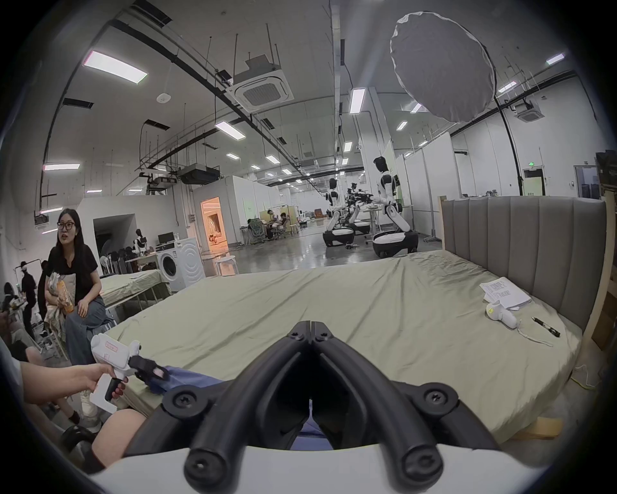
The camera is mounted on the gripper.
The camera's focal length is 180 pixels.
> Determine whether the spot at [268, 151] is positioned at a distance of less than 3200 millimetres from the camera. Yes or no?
no
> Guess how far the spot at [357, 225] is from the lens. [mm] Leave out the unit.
5193
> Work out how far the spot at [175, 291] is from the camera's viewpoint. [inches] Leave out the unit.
101.4
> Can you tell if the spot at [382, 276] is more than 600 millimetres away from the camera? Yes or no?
yes
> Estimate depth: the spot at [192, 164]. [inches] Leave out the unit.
222.7
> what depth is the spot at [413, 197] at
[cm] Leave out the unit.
378.1
